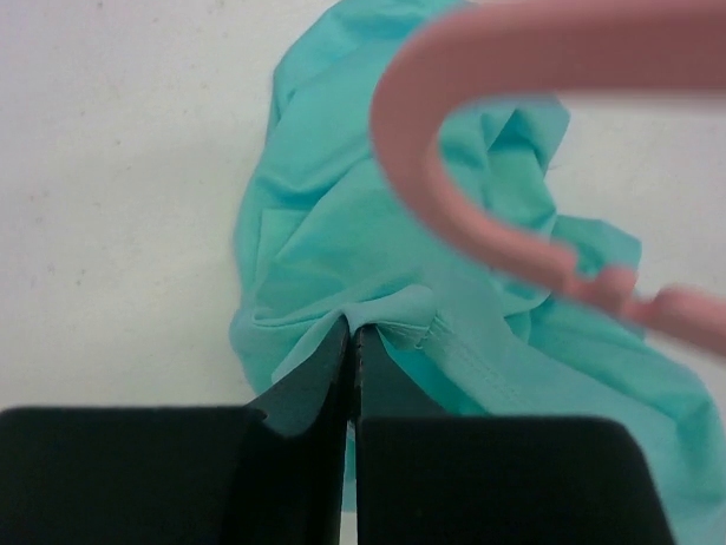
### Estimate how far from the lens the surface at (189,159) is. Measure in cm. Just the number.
29.8

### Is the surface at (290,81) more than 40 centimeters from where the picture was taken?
No.

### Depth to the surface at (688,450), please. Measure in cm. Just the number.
23.4

